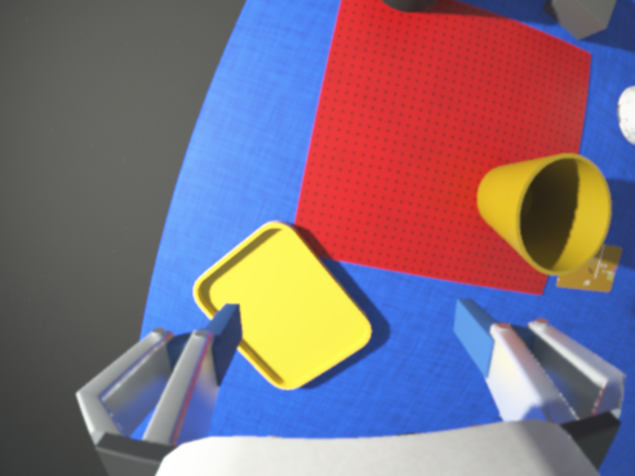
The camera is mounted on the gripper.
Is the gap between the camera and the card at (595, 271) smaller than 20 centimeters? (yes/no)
No.
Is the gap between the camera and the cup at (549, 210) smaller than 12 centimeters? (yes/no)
No.
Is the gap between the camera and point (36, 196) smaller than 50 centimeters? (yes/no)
No.
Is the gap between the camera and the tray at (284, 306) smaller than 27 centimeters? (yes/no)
No.
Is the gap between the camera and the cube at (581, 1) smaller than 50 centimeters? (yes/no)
Yes.
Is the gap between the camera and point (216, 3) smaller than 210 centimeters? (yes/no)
Yes.
